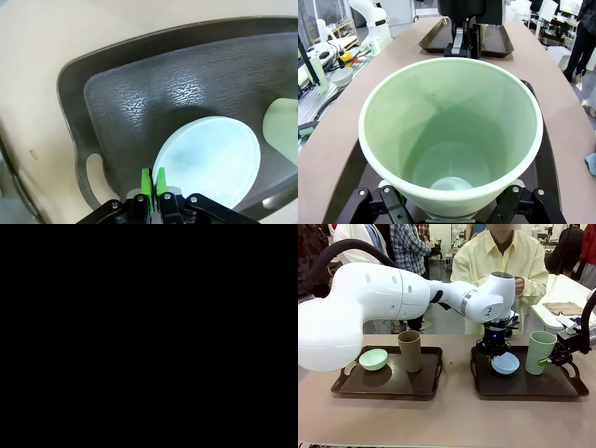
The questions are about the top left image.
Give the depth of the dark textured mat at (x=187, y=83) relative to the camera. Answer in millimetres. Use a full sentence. Measured from the camera, the dark textured mat at (x=187, y=83) is 177 millimetres away.
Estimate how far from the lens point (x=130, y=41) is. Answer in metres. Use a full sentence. Relative to the camera, point (x=130, y=41) sits at a depth of 0.158 metres.
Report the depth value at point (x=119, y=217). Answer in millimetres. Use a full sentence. In camera coordinates, point (x=119, y=217) has a depth of 101 millimetres.
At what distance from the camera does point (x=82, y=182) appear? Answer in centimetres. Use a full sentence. Point (x=82, y=182) is at a depth of 16.9 centimetres.
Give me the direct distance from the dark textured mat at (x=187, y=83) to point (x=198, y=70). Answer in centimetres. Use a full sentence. Measured point to point, the dark textured mat at (x=187, y=83) and point (x=198, y=70) are 1.9 centimetres apart.
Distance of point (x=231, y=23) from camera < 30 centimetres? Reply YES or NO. YES.
